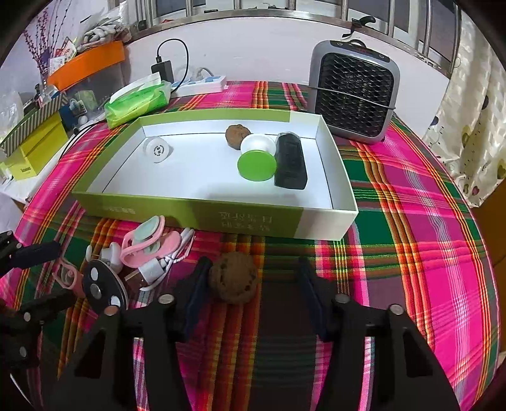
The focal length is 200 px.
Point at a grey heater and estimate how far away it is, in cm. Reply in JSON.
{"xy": [354, 82], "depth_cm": 16.7}
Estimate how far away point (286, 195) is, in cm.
16.4
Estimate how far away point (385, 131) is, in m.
0.197
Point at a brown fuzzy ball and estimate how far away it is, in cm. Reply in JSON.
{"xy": [232, 276], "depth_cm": 10.1}
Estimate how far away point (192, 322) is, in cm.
7.3
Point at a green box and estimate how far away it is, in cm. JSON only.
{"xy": [120, 174], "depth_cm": 18.7}
